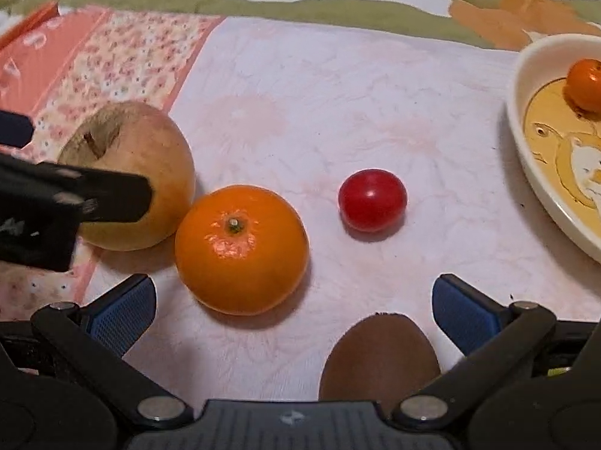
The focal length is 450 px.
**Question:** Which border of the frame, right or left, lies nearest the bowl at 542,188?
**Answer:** Right.

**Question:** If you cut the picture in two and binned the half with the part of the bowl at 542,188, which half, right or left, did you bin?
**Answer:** Right.

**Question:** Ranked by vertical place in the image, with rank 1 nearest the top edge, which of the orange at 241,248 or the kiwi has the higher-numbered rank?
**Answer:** The kiwi.

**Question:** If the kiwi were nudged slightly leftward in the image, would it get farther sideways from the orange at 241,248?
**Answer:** No.

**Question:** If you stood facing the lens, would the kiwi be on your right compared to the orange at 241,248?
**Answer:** No.

